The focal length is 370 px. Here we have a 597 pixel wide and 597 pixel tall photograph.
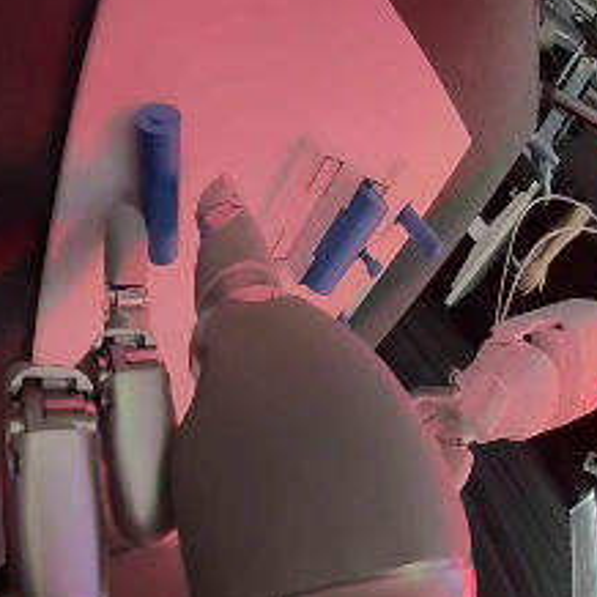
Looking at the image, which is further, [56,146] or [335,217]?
[335,217]

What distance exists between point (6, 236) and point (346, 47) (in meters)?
0.157

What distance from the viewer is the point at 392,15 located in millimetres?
173

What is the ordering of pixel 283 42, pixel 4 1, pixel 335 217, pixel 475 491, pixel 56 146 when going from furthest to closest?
pixel 475 491 > pixel 335 217 > pixel 283 42 > pixel 56 146 > pixel 4 1

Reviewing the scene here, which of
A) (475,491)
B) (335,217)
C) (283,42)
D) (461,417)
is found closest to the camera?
(283,42)

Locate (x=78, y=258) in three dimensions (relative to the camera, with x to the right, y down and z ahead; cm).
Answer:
(-8.2, -1.3, 12.3)

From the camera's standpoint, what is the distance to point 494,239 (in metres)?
1.534

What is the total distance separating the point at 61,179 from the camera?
10.0 centimetres

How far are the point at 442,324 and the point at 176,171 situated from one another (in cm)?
237.5

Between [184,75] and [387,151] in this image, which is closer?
[184,75]

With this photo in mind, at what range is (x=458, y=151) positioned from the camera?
1.207ft

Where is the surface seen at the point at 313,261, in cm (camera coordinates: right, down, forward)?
(0.9, -1.8, 23.4)

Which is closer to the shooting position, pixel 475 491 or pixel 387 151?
pixel 387 151

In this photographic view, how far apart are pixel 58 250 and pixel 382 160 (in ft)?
0.679

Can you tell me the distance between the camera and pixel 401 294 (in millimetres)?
656

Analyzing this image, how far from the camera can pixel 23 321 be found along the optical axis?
12.1cm

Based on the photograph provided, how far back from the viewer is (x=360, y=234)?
0.222 meters

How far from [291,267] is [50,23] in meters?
0.170

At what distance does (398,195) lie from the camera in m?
0.308

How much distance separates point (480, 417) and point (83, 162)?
0.426 meters

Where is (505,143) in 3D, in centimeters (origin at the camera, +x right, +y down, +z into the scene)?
(32.8, -18.8, 53.3)

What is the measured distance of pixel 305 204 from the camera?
0.203 meters

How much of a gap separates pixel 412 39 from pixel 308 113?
0.277 feet
